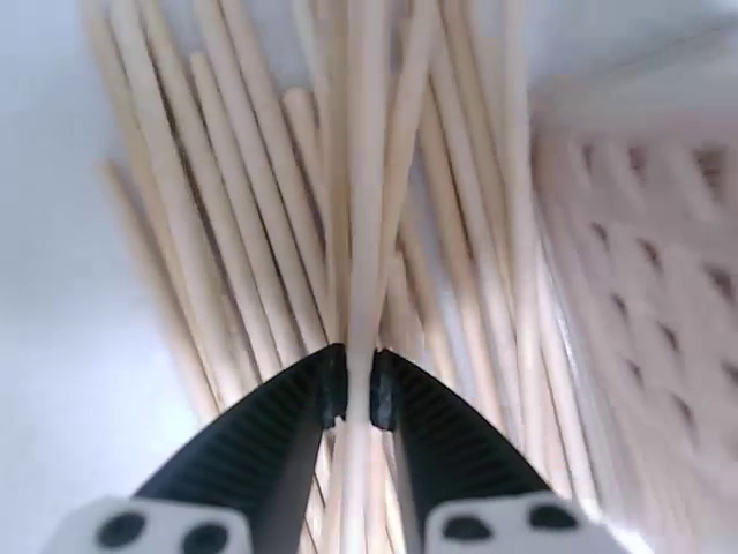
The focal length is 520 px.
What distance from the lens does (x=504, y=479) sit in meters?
0.086

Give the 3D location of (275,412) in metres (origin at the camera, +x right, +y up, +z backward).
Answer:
(-0.021, -0.027, -0.103)

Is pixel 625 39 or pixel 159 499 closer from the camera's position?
pixel 159 499

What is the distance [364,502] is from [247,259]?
0.227ft

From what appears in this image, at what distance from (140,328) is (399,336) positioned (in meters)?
0.065

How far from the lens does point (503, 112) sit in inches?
4.72

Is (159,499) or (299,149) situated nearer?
(159,499)

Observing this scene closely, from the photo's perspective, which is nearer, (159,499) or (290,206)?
(159,499)

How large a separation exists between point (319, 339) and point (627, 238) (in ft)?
0.246

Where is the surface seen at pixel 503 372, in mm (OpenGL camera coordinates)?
(32, -25, -139)

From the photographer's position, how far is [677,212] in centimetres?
7.4

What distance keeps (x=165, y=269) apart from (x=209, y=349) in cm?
2.2

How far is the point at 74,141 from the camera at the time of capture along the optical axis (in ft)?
0.380

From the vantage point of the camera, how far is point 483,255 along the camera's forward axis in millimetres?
129

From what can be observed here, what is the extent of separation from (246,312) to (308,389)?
0.098 feet

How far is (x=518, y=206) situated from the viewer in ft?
0.405

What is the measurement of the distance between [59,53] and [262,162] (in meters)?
0.047

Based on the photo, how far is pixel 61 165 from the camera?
0.117m

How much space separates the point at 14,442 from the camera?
0.136 m

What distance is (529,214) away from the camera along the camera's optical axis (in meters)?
0.125

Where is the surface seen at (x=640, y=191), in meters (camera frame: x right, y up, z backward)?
(0.040, 0.014, -0.082)
